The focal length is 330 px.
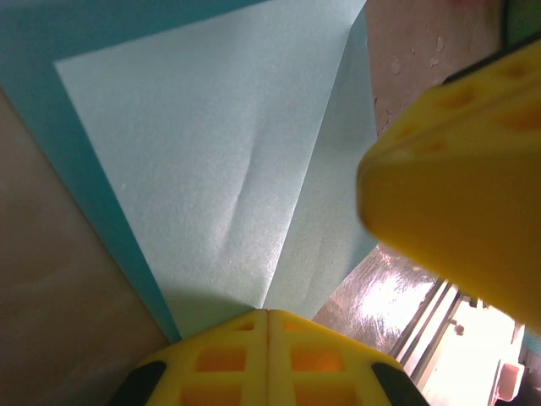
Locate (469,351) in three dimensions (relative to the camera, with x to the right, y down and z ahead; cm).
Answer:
(22.3, 15.8, 35.8)

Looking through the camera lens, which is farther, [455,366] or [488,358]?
[488,358]

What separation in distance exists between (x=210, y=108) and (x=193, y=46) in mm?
12

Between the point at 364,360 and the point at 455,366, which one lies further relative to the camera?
the point at 455,366

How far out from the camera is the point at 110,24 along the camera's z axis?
5.5cm

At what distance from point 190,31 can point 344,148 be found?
6.4 cm

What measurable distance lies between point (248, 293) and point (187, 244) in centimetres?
2.6

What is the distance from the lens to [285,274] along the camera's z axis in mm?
101

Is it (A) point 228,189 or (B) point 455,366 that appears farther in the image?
(B) point 455,366

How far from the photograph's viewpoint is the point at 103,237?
6.0 cm

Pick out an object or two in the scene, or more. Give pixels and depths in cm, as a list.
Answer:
- sheet (211,152): 7.4 cm

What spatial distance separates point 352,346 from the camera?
0.232 feet

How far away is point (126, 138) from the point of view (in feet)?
0.197

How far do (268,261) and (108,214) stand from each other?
47 mm

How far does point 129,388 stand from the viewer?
5.6 cm

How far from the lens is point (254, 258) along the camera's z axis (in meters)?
0.090

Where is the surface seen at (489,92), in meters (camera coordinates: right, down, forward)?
(0.043, -0.022, 0.063)

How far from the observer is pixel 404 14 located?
0.414ft
